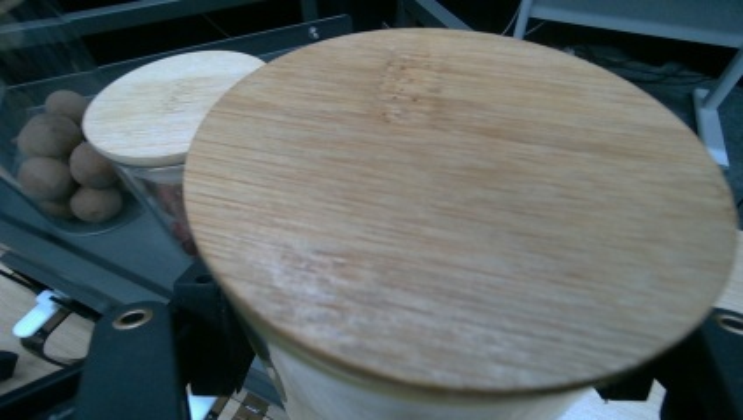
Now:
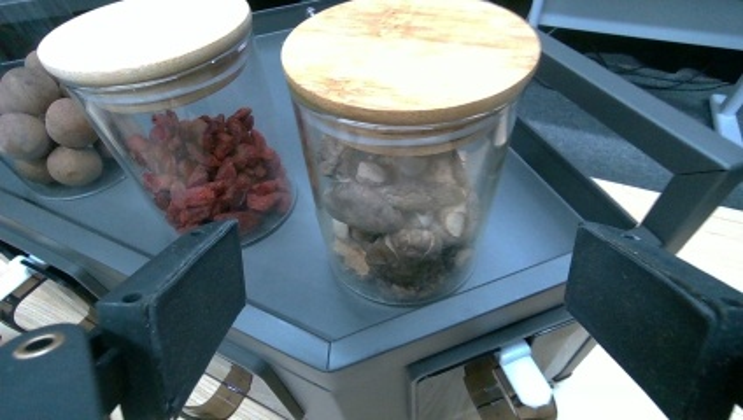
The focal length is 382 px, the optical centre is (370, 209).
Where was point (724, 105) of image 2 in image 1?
[706, 100]
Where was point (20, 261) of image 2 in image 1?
[48, 297]
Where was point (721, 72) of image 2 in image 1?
[704, 67]
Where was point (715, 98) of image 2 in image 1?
[698, 93]
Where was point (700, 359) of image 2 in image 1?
on the gripper
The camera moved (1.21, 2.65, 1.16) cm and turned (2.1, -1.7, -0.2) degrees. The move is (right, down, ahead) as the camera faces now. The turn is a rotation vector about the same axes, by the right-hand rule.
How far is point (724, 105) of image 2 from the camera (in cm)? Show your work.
In image 1: (706, 100)
Lens distortion: small
Without the rotation = (706, 100) rotated by (-2.1, 1.7, 0.2) degrees = (724, 113)
Parallax in y = 113 − 105 = 8 px, too small to triangulate
Depth by eye ≈ 138.4 cm
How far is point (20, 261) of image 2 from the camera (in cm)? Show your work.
In image 1: (48, 297)
Lens distortion: small
Without the rotation = (48, 297) rotated by (-2.1, 1.7, 0.2) degrees = (64, 308)
Parallax in y = 308 − 261 = 47 px
Pixels from centre = 308 − 209 = 99 px
Depth = (focal length × move down − pixels from centre × move ahead) ÷ parallax = (382 × 2.65 − 99 × 1.16) ÷ 47 = (1012.3 − 114.84) ÷ 47 = 897.46 ÷ 47 = 19.1 cm
